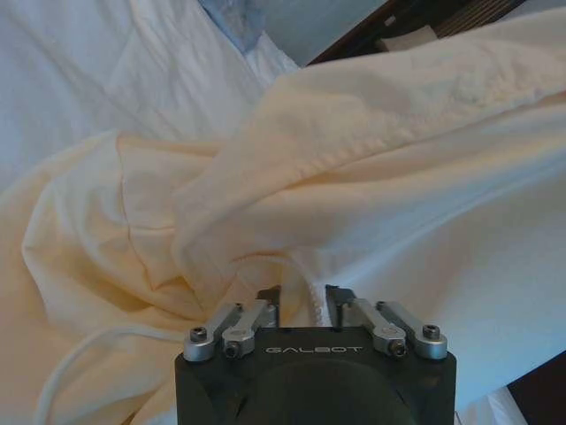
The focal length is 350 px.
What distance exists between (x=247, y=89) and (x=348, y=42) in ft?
10.131

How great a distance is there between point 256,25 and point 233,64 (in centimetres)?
50.8

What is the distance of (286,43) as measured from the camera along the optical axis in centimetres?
341.0

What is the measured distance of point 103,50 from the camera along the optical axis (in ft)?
1.275

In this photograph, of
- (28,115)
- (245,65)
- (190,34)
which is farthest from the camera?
(245,65)

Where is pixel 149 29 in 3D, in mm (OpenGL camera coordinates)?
(-204, 279, -517)

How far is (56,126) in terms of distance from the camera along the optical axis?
28.8 centimetres

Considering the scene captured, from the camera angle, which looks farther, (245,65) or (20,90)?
(245,65)

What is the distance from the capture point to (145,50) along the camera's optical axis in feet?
1.525

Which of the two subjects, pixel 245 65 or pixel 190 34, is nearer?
pixel 190 34

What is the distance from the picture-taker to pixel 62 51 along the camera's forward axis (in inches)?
13.24

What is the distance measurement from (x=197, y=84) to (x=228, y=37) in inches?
15.25

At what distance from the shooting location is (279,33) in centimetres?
335.6

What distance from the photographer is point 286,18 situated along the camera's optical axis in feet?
10.710

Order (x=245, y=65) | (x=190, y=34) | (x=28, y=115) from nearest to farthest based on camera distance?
(x=28, y=115) → (x=190, y=34) → (x=245, y=65)

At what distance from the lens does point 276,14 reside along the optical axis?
127.00 inches

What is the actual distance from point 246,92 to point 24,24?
1.525 feet

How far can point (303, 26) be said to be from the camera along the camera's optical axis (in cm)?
334.0

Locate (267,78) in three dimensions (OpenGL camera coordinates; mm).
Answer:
(-54, 412, -1040)

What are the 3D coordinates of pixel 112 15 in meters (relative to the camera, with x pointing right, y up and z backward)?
(-0.218, 0.253, -0.435)

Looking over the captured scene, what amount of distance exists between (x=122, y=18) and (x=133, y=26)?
19 millimetres

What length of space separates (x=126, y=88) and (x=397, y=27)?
3567mm
